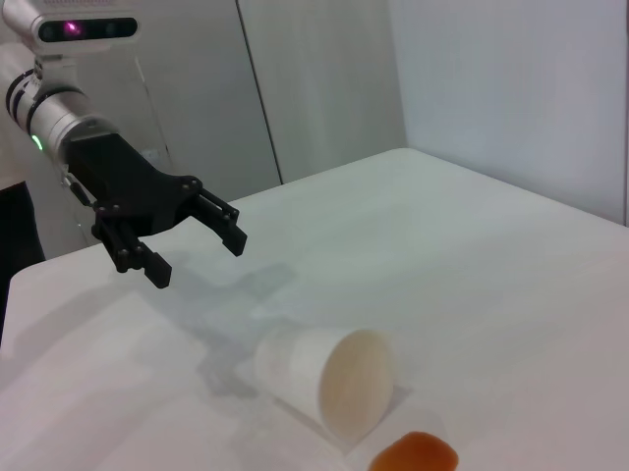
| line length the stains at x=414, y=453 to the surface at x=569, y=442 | 10 centimeters |
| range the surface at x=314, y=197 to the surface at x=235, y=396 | 41 centimeters |
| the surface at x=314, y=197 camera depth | 83 centimeters |
